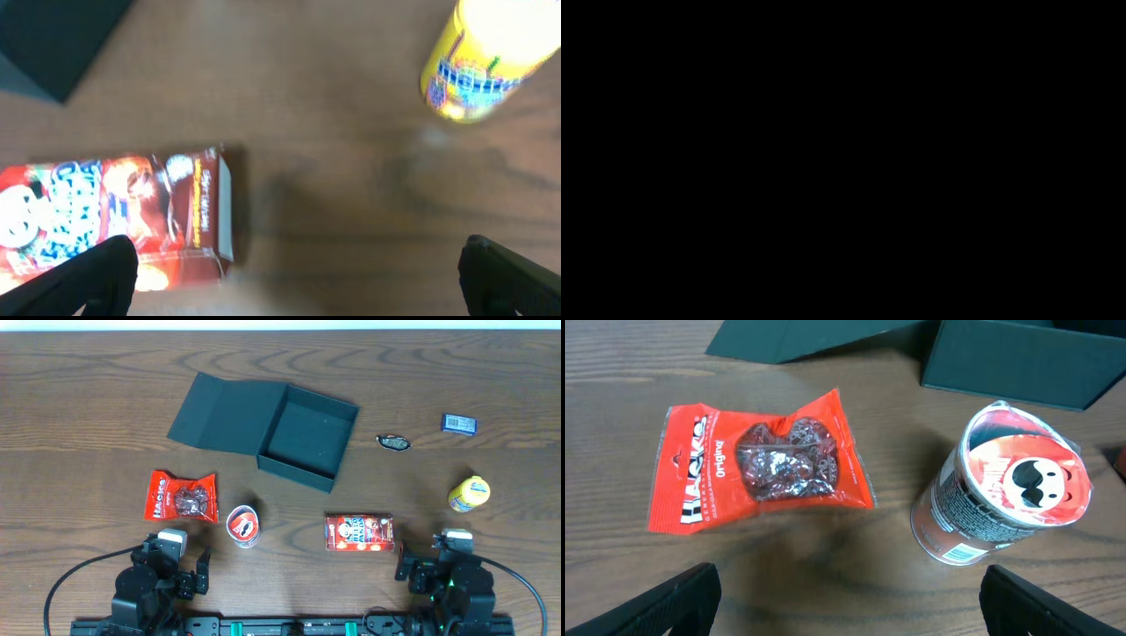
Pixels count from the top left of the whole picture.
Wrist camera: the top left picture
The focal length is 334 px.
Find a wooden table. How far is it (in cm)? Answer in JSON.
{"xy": [320, 133], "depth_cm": 23.6}
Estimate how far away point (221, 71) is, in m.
0.26
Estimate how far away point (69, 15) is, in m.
0.24
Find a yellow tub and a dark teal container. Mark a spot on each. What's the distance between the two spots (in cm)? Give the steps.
Yellow tub: pixel (500, 40), depth ≈ 16.7 cm
Dark teal container: pixel (42, 19), depth ≈ 21.4 cm
Offset across the image ≈ 26.9 cm
Depth offset = 21.4 − 16.7 = 4.7 cm
Total distance = √(offset across the image² + depth offset²) = √(26.9² + 4.7²) = 27.3 cm
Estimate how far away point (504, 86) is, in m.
0.19
